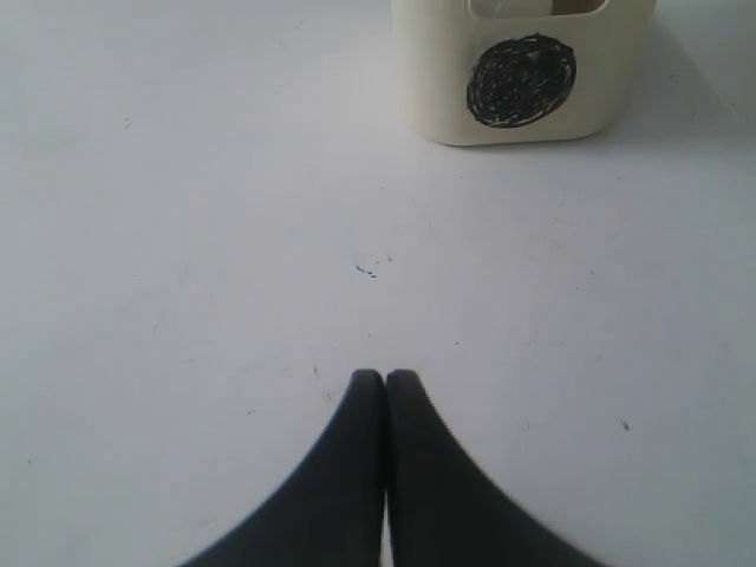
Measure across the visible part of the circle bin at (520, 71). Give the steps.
Actual span ≈ 14.3 cm
Edges: (402, 72), (633, 72)
Span in pixels = 633 − 402 = 231 px
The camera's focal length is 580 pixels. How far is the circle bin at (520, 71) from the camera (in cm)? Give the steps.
Depth = focal length × actual span ÷ span in pixels = 580 × 14.3 ÷ 231 = 35.9 cm
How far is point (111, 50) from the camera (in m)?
0.565
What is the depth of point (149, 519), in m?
0.226
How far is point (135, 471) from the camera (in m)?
0.241
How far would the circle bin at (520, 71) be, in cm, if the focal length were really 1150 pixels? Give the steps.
Depth = focal length × actual span ÷ span in pixels = 1150 × 14.3 ÷ 231 = 71.2 cm
